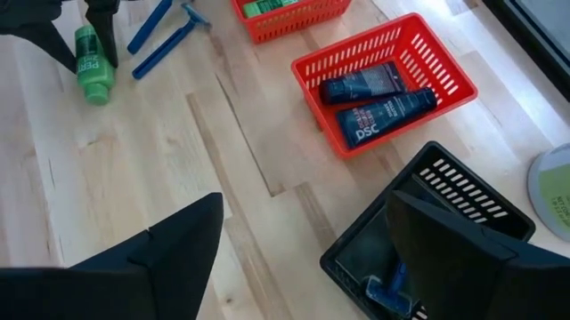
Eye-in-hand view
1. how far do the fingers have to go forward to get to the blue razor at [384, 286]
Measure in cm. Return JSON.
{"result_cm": 11.6}
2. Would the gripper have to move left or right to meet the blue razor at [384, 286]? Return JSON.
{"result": "right"}
